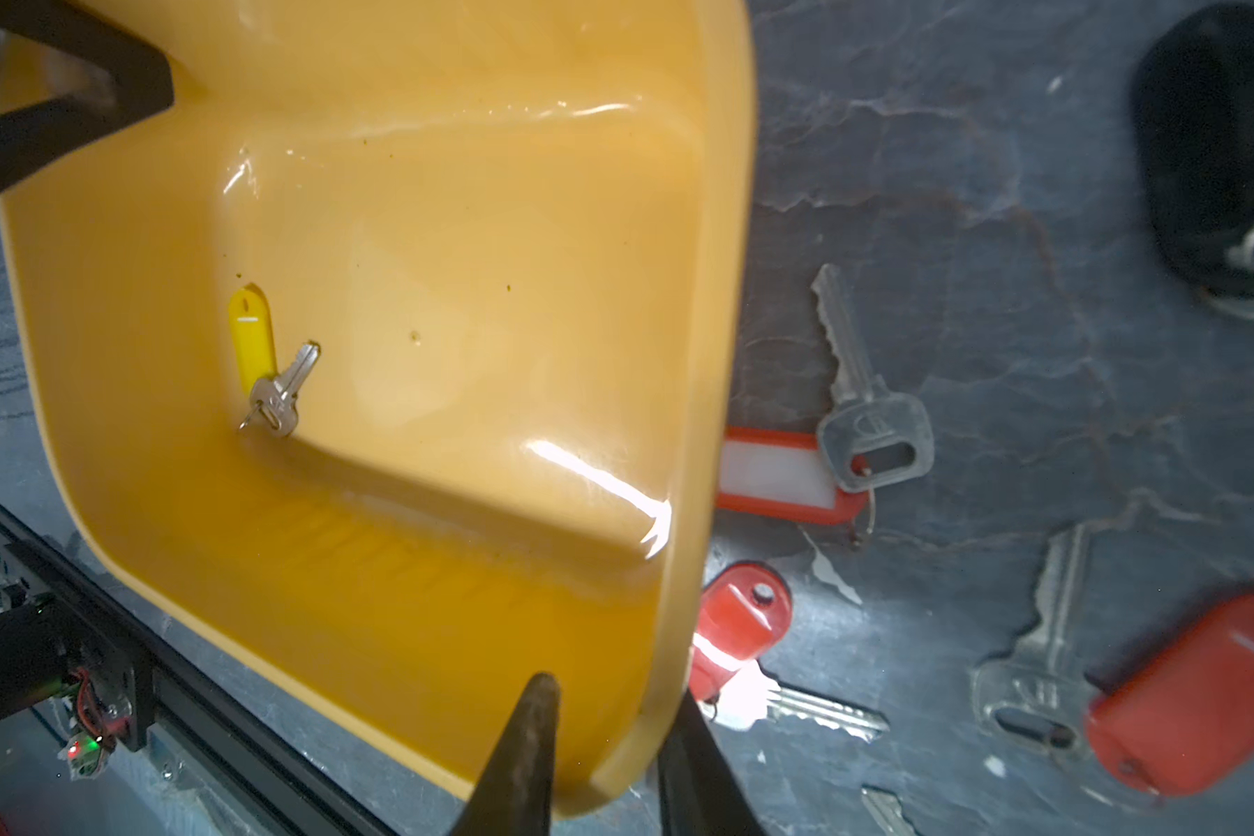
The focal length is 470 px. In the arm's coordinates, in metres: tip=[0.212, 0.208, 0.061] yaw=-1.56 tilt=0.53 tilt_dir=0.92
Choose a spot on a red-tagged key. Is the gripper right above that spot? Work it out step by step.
Red-tagged key: pixel (747, 600)
Going straight down, the gripper lands at: (684, 565)
Gap right in the image ≈ 0.019 m
Gap up in the image ≈ -0.005 m
Image right, in the arm's axes = (cos(yaw), sin(yaw)) = (cos(-1.56), sin(-1.56)) = (0.011, -1.000)
Image up, in the arm's axes = (-sin(yaw), cos(yaw)) = (1.000, 0.011)
Move = gap right × image right + gap up × image up = 0.019 × (0.011, -1.000) + (-0.005) × (1.000, 0.011) = (-0.005, -0.019) m
Target = tip + move = (0.212, 0.208) + (-0.005, -0.019) = (0.207, 0.189) m
Distance to move = √((-0.005)² + (-0.019)²) = 0.01965 m
Lined up (within 0.02 m)? 0.01965 < 0.02, so yes
